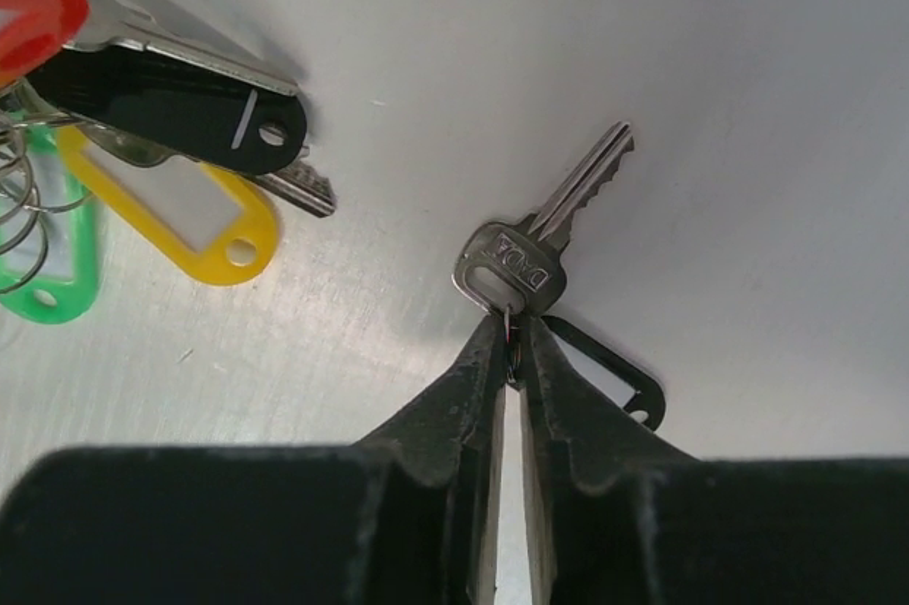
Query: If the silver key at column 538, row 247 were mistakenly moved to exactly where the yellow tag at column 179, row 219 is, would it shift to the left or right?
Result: left
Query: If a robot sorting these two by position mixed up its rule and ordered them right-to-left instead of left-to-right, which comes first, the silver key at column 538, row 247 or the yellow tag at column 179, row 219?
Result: the silver key
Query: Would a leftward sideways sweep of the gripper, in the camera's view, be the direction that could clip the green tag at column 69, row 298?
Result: yes
